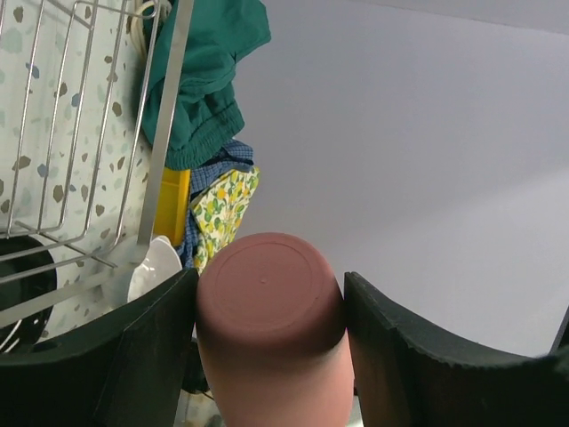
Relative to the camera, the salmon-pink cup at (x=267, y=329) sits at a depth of 0.12 metres.
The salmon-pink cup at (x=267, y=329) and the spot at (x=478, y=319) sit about 0.93 metres from each other.
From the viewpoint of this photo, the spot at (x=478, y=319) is 0.88 metres away.
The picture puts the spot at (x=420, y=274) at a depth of 0.88 metres.
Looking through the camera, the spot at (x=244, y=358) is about 0.12 metres away.
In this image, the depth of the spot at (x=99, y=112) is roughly 0.40 metres.
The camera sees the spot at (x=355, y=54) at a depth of 0.80 metres.
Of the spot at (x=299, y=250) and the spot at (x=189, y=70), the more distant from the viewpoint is the spot at (x=189, y=70).
